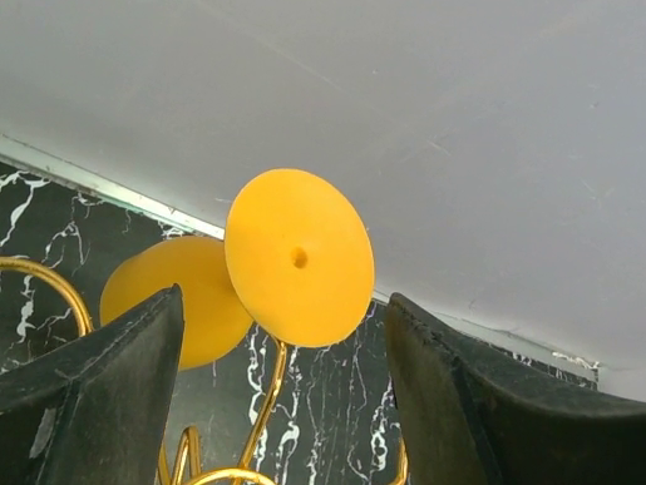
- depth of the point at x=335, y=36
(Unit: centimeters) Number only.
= 32.0
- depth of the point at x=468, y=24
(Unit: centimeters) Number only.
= 30.8
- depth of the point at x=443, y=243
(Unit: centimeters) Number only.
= 56.8
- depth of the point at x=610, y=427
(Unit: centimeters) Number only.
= 4.7
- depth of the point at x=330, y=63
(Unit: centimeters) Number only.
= 34.0
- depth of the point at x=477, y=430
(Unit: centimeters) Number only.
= 7.7
